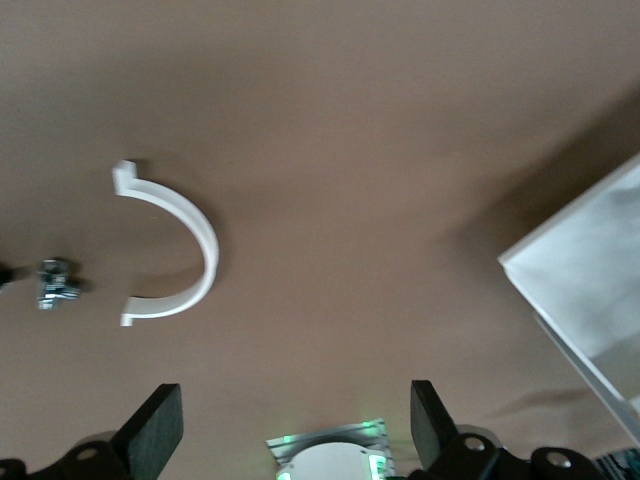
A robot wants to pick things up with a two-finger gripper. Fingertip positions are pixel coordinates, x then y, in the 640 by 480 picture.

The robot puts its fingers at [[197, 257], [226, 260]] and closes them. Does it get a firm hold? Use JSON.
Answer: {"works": true}

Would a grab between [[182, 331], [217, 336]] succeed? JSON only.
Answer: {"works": false, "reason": "misses"}

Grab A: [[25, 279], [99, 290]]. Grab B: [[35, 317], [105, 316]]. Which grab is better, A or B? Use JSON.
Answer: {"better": "A", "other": "misses"}

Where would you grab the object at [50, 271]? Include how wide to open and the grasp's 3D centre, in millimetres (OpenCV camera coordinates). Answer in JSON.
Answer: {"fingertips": [[34, 282], [90, 287]], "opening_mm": 57, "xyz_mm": [-286, 44, 422]}

